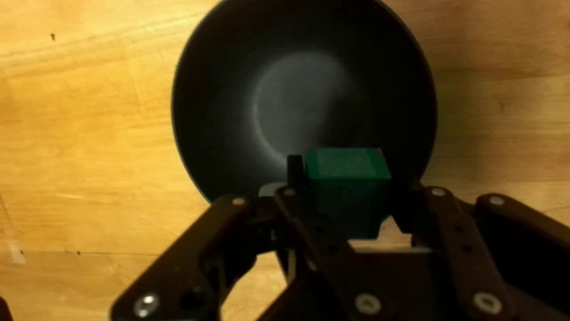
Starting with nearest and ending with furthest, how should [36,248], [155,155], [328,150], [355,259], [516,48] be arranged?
[355,259], [328,150], [516,48], [155,155], [36,248]

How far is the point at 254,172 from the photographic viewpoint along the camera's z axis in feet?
0.96

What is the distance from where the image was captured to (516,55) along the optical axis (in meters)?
0.26

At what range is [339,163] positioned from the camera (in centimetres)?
14.6

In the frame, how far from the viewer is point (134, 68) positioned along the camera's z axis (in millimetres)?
326

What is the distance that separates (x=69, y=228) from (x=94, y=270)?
0.199ft

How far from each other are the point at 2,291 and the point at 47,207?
172 millimetres

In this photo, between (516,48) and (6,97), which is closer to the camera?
(516,48)

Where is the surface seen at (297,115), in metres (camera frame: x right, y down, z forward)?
(0.010, -0.043, 0.298)

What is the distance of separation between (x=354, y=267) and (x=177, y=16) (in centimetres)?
30.0

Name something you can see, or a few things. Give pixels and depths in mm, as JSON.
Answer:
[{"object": "green cube", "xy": [349, 164], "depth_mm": 145}]

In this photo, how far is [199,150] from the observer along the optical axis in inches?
10.41

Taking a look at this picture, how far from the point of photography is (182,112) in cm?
25.3

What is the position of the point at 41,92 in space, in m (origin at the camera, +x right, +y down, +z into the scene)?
(-0.268, -0.076, 0.357)

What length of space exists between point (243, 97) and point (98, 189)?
211 millimetres

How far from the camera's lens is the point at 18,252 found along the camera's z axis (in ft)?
1.40

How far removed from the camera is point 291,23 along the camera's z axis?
10.19 inches

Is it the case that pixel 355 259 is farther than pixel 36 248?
No
